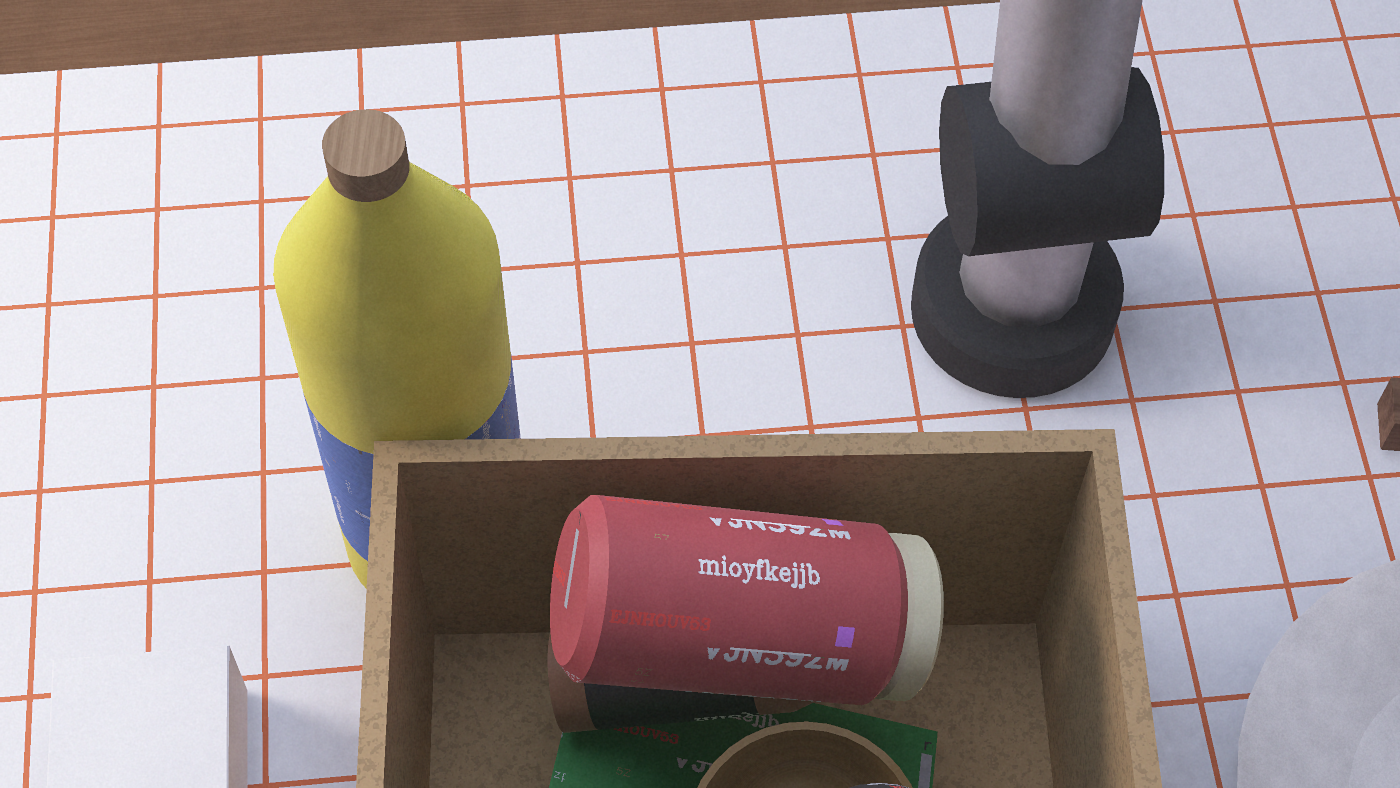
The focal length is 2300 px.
Q1. The bottle @ (391, 313) to the jar @ (743, 603), how far? In inches, please. Roughly is fine.
A1. 7

Q2. Camera distance of the jar @ (743, 603)? In inches, please. Roughly is fine.
A2. 34

Q3. How distant is the spot at pixel (1145, 589) from the spot at pixel (1049, 478)? In inches, please. Roughly is fine.
A3. 6

Q4. Depth comparison between the bottle @ (391, 313) and the spot at pixel (647, 427): which is farther?
A4. spot at pixel (647, 427)

Q5. how far away is the spot at pixel (1376, 539) from the spot at pixel (508, 754)
In inches, please. Roughly is fine.
A5. 17

